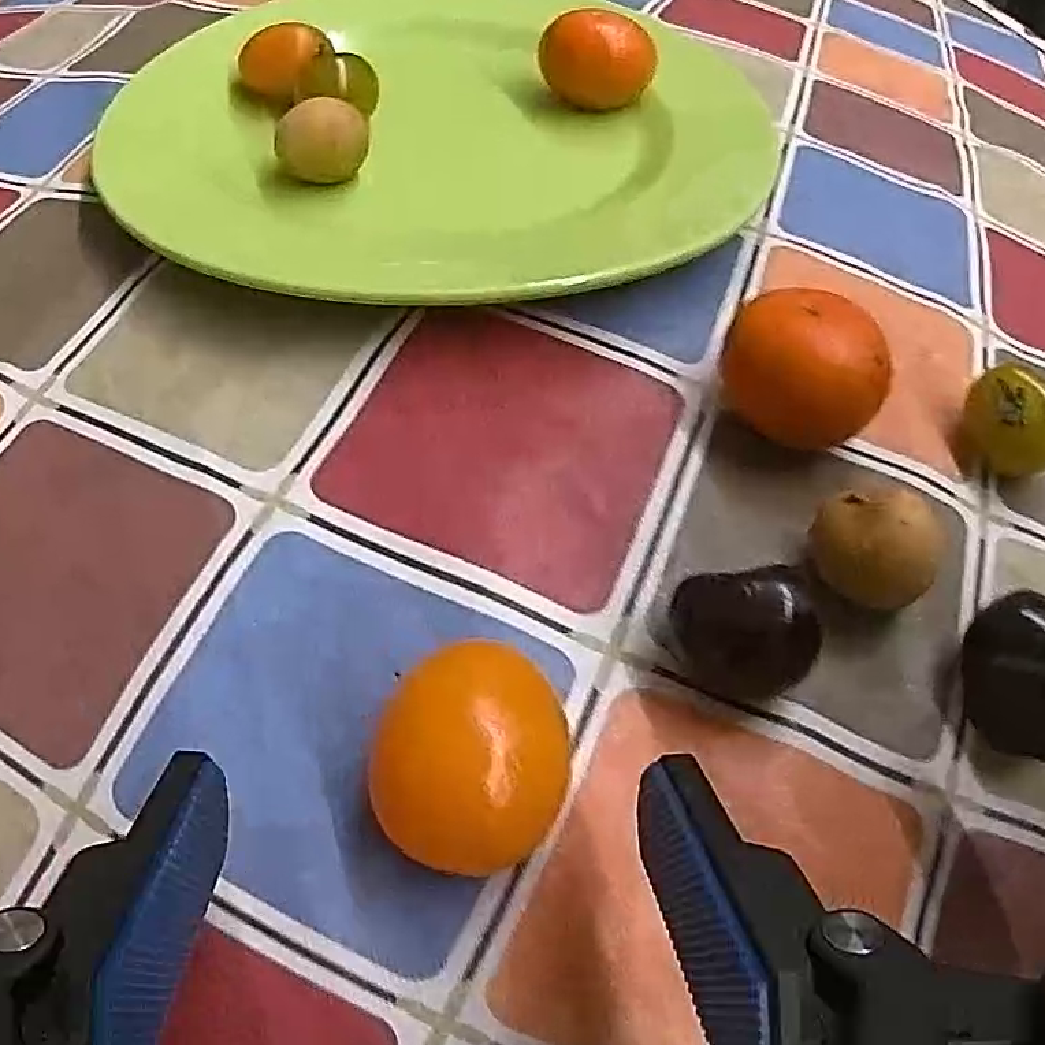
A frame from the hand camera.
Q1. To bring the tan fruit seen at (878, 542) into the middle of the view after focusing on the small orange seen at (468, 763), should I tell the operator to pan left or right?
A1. Right

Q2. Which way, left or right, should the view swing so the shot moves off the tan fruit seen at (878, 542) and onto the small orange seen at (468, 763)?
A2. Left

